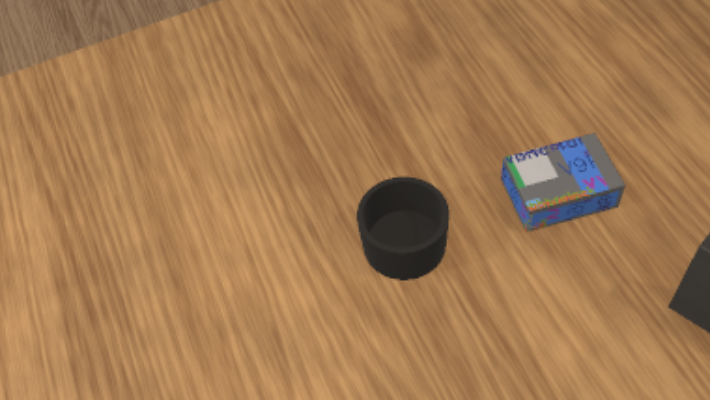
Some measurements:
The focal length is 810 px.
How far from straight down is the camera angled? Approximately 36°.
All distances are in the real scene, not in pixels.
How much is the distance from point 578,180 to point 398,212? Approximately 11.1 centimeters.
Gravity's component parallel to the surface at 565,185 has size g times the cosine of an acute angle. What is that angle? Approximately 90°.
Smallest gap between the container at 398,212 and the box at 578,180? Approximately 4.7 centimeters.
